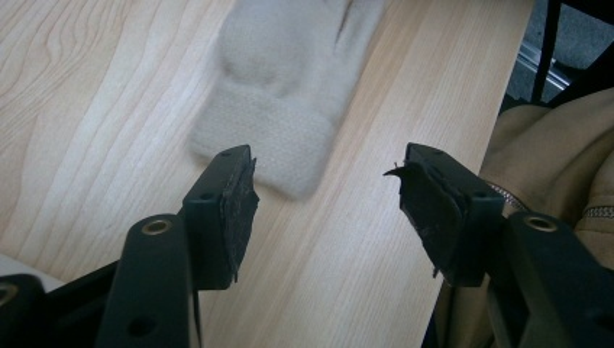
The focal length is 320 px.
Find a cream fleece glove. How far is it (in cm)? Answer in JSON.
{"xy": [293, 44], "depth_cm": 19.7}
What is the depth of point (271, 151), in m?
0.180
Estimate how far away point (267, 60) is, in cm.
18.2
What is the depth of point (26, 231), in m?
0.163
